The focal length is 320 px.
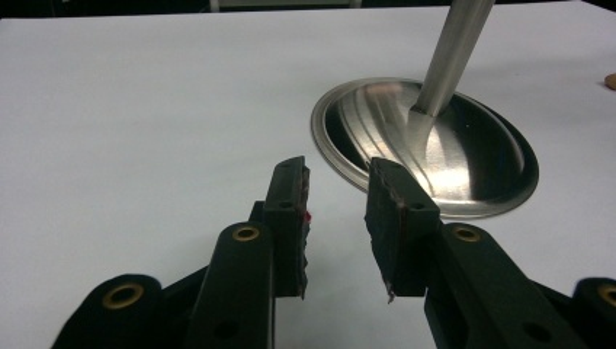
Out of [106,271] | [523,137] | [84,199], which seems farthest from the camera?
[523,137]

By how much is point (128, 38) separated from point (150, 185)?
0.662ft

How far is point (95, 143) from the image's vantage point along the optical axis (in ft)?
0.60

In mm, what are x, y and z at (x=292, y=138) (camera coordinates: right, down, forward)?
(-10, -23, 203)

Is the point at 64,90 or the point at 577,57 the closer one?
the point at 64,90

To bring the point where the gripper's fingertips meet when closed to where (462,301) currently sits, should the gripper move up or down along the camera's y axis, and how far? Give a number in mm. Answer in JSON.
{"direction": "down", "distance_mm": 21}

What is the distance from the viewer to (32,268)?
127mm

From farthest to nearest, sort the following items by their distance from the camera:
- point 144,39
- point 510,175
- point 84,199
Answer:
point 144,39 > point 510,175 > point 84,199

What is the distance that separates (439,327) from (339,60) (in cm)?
26.3

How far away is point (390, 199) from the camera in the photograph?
8.2 centimetres

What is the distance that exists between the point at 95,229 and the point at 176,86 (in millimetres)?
132

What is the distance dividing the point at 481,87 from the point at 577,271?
7.04 inches

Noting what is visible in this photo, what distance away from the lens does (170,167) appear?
175mm

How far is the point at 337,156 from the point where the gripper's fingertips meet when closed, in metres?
0.08

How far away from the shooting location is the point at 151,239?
142 millimetres

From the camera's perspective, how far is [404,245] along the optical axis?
0.08m

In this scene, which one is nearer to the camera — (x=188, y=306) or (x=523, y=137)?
(x=188, y=306)

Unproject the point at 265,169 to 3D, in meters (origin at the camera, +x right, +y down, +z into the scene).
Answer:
(-0.024, -0.003, 0.180)

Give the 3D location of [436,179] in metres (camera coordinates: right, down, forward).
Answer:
(0.073, 0.003, 0.180)

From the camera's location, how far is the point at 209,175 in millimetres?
173

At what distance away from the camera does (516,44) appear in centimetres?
36.2

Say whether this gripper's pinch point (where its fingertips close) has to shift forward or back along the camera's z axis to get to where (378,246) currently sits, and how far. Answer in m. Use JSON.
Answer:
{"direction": "back", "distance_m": 0.019}

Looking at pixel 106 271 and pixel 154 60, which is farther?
pixel 154 60

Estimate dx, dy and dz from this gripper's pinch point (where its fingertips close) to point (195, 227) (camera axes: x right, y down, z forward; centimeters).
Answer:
(-6.3, 2.3, 3.7)

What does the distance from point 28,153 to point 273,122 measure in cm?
14.0

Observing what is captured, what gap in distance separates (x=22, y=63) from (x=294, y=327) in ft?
0.95

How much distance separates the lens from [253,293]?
5.4cm
